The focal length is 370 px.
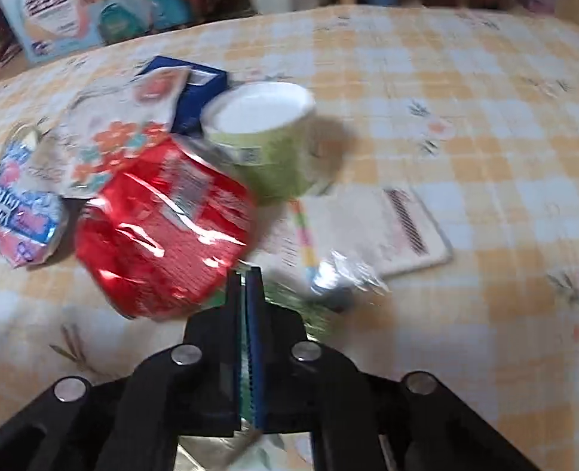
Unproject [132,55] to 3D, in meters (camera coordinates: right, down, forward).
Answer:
(-0.222, -0.258, 0.450)

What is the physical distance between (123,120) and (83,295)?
5.31 inches

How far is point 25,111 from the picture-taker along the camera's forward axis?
41.3 centimetres

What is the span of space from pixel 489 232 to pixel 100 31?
2.134 ft

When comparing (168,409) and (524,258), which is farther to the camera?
(524,258)

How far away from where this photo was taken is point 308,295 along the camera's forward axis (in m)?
0.192

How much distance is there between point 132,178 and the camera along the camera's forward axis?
204 mm

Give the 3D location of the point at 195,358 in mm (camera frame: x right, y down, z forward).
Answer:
(-20, 28, 77)

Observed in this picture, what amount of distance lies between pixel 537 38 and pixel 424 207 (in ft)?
1.202

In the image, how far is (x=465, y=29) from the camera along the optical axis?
1.248 ft

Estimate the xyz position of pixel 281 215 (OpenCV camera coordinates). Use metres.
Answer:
(-0.005, -0.012, 0.223)

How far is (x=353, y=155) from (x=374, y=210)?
0.219 ft

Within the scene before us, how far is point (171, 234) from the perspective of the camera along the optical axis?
19.6 centimetres

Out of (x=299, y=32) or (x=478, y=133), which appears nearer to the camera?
(x=478, y=133)

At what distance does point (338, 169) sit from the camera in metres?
0.261

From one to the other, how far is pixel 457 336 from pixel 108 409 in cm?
17.1

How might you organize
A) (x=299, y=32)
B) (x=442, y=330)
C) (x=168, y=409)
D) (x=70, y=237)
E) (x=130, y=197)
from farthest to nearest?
(x=299, y=32), (x=70, y=237), (x=130, y=197), (x=442, y=330), (x=168, y=409)

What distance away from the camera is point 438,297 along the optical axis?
0.194 meters

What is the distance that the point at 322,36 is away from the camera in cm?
39.6

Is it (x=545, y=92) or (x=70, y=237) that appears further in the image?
(x=545, y=92)

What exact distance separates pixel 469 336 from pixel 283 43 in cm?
36.9

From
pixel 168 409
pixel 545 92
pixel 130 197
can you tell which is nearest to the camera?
pixel 168 409

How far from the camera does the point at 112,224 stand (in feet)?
0.647
